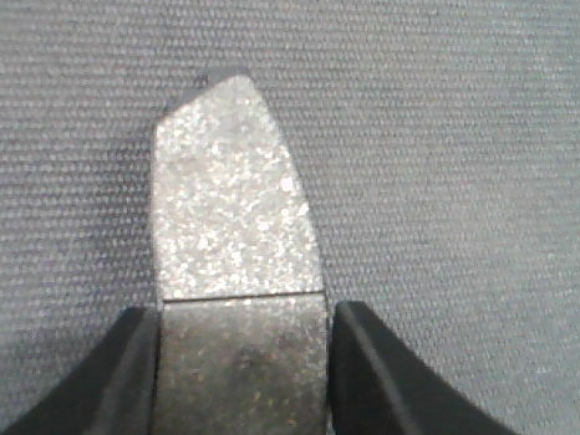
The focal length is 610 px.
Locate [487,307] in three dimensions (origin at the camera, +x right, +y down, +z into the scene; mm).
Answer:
(55, 25, 181)

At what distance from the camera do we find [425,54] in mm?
176

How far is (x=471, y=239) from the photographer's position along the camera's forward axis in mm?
179

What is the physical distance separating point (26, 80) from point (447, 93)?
0.11m

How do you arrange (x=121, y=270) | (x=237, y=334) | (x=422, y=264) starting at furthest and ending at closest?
(x=422, y=264)
(x=121, y=270)
(x=237, y=334)

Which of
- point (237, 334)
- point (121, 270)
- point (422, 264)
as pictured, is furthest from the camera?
point (422, 264)

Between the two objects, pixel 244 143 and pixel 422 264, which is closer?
pixel 244 143

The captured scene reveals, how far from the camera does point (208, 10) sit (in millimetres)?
157

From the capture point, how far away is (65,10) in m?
0.15

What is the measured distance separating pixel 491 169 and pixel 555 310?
0.148 feet

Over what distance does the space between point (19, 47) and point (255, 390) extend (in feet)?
0.32

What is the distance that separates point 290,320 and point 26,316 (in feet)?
0.22

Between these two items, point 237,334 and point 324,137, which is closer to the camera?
point 237,334

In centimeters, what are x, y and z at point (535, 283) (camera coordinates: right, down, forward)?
(7.0, 1.9, 18.6)

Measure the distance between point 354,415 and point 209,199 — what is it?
46 millimetres

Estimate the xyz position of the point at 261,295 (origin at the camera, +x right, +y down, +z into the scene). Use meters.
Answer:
(-0.005, 0.014, 0.115)

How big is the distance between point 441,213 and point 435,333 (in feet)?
0.11

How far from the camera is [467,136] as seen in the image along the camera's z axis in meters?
0.18

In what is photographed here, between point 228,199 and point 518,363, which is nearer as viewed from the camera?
point 228,199

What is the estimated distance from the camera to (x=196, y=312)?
0.372 ft

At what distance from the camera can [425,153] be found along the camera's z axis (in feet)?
0.58

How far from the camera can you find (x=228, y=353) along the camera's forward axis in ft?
0.37

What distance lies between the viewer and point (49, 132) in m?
0.14
